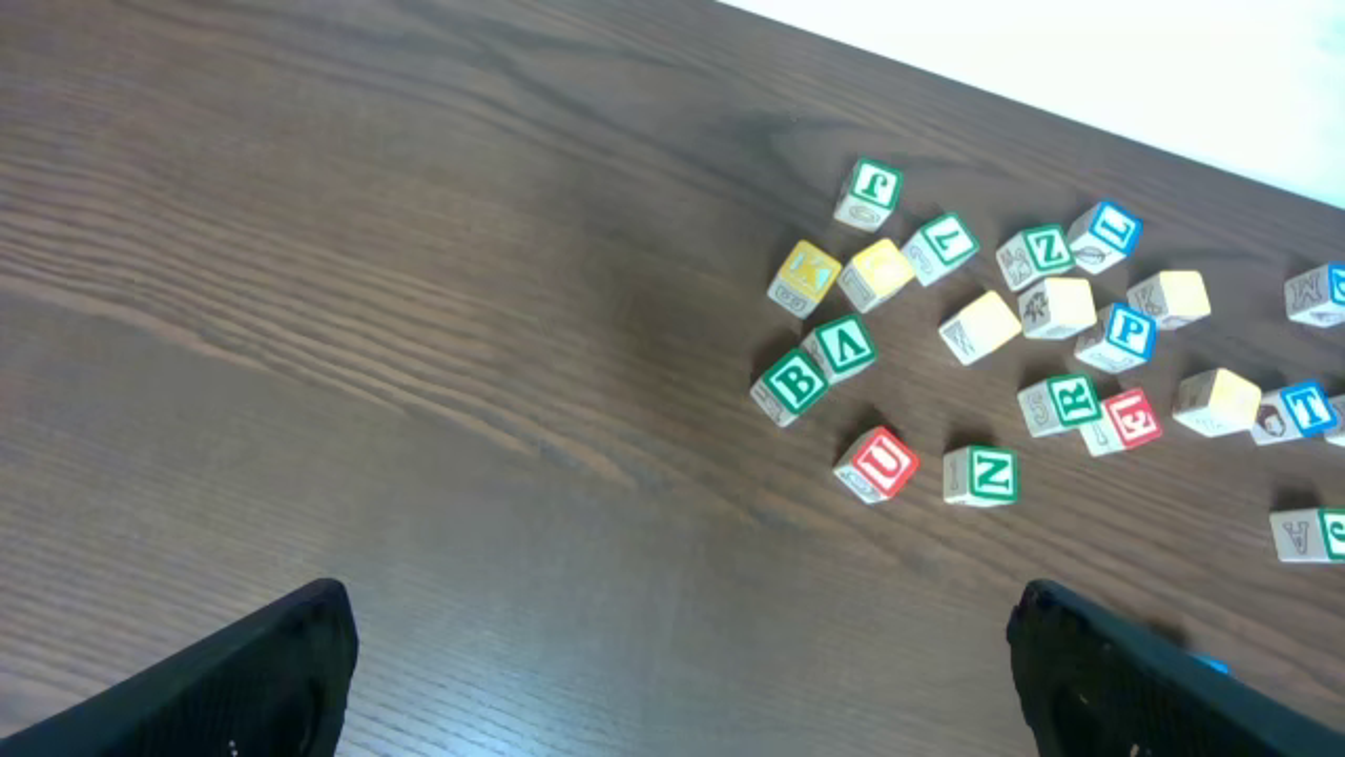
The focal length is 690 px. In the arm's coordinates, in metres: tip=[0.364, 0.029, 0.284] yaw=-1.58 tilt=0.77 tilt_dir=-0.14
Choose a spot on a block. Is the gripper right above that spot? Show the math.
Block: pixel (982, 326)
Spot straight below the gripper: (603, 601)
Error right in the picture ≈ 0.218 m
Error up in the picture ≈ 0.158 m
Picture right, in the arm's axes = (cos(yaw), sin(yaw)) = (cos(-1.58), sin(-1.58)) = (-0.009, -1.000)
Picture up, in the arm's axes = (-sin(yaw), cos(yaw)) = (1.000, -0.009)
Move = error right × picture right + error up × picture up = 0.218 × (-0.009, -1.000) + 0.158 × (1.000, -0.009) = (0.156, -0.219) m
Target = tip + move = (0.364, 0.029) + (0.156, -0.219) = (0.520, -0.190) m
Distance to move = √(0.156² + (-0.219)²) = 0.269 m
Lined up (within 0.02 m)? 0.269 ≥ 0.02, so no
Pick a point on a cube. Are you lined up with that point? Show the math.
Cube: pixel (875, 469)
Spot straight below the gripper: (603, 601)
Error right in the picture ≈ 0.144 m
Error up in the picture ≈ 0.070 m
Picture right, in the arm's axes = (cos(yaw), sin(yaw)) = (cos(-1.58), sin(-1.58)) = (-0.009, -1.000)
Picture up, in the arm's axes = (-sin(yaw), cos(yaw)) = (1.000, -0.009)
Move = error right × picture right + error up × picture up = 0.144 × (-0.009, -1.000) + 0.070 × (1.000, -0.009) = (0.069, -0.145) m
Target = tip + move = (0.364, 0.029) + (0.069, -0.145) = (0.433, -0.116) m
Distance to move = √(0.069² + (-0.145)²) = 0.161 m
Lined up (within 0.02 m)? 0.161 ≥ 0.02, so no
